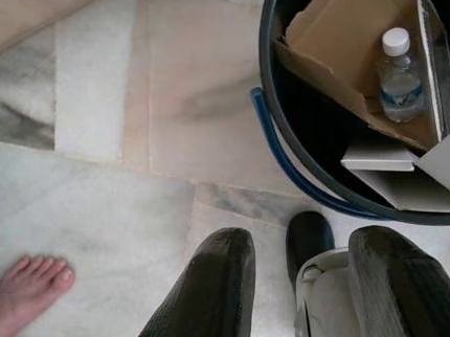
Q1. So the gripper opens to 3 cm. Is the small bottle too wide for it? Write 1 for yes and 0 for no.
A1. 1

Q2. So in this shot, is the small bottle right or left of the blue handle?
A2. Right.

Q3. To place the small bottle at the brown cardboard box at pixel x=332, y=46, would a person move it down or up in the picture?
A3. Up.

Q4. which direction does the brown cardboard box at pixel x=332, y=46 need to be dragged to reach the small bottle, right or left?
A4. Right.

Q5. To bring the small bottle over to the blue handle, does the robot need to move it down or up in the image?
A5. Down.

